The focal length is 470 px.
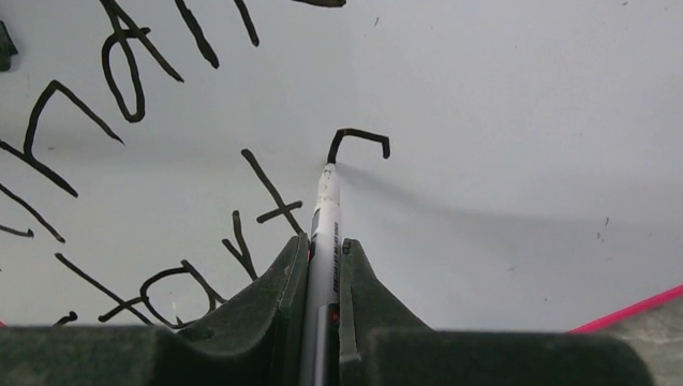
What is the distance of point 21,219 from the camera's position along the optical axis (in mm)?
191

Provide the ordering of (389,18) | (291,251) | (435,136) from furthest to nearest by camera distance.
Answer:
(435,136) > (389,18) > (291,251)

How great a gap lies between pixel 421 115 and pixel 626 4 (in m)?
0.083

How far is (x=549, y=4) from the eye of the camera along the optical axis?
16.5 cm

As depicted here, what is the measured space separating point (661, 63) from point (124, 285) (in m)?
0.242

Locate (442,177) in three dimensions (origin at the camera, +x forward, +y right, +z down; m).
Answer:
(0.195, 0.042, -0.007)

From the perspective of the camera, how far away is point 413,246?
0.210 meters

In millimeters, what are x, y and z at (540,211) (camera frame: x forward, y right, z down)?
(206, 89, 8)

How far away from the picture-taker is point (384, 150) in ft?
0.616

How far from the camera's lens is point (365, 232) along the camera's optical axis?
0.672ft

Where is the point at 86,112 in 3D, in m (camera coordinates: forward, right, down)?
(0.173, -0.095, -0.030)

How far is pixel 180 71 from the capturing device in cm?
17.0

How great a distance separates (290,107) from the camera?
7.01 inches

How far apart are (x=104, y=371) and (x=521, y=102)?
0.179m

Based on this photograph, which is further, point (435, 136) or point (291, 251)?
point (435, 136)

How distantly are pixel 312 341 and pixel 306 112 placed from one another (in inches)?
3.98

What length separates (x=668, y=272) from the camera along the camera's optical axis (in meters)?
0.227

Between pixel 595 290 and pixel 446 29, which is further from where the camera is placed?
pixel 595 290

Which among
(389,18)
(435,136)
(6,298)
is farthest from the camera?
(6,298)

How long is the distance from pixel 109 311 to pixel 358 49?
163 millimetres

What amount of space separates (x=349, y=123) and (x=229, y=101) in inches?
1.82

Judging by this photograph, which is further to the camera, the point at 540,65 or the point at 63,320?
the point at 63,320

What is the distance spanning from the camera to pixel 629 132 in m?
0.190
